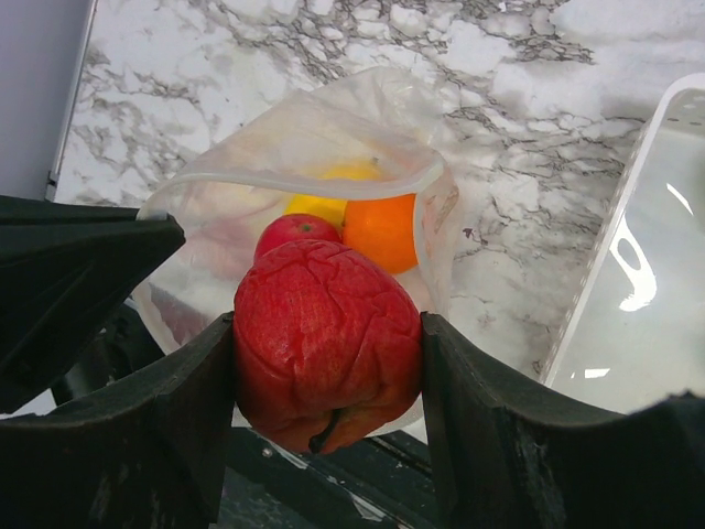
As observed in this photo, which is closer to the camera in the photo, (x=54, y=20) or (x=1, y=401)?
(x=1, y=401)

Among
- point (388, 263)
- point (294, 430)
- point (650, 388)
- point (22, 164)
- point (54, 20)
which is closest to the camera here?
point (294, 430)

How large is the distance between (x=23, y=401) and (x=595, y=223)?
39.3 centimetres

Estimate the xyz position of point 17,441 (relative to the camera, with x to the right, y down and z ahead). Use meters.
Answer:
(-0.035, 0.018, 0.043)

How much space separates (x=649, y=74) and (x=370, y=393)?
0.368m

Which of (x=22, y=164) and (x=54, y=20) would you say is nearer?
(x=54, y=20)

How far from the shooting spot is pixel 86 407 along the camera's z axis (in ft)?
0.241

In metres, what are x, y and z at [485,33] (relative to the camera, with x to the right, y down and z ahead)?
(0.114, -0.206, 0.376)

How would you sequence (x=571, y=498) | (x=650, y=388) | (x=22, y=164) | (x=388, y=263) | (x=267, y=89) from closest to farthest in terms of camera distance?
(x=571, y=498) → (x=388, y=263) → (x=650, y=388) → (x=267, y=89) → (x=22, y=164)

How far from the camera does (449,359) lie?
0.100 meters

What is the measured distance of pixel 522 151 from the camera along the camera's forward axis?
0.376 meters

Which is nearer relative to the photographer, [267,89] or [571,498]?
[571,498]

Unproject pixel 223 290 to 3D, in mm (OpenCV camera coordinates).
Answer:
(-151, 26, 490)

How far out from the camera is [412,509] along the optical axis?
444 mm

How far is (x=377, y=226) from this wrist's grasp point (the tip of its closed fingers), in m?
0.188

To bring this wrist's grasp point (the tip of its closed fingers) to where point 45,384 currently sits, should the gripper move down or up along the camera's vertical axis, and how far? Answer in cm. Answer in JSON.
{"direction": "down", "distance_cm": 2.3}

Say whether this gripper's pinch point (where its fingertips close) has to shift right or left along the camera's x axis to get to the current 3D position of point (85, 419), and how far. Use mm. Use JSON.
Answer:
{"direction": "left", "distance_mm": 33}

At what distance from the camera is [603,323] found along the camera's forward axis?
0.365m

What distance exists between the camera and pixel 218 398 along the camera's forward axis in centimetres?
10.0

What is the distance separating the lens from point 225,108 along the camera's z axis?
472mm

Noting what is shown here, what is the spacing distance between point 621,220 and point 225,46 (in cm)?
42.8

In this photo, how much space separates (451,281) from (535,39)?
0.725 ft

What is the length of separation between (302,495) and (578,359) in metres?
0.330

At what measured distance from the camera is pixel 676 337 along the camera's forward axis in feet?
1.141

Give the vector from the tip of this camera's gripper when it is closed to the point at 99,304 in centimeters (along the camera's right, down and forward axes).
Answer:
(-9.4, -0.5, 1.7)

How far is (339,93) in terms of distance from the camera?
42.0cm

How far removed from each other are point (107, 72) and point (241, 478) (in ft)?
1.704
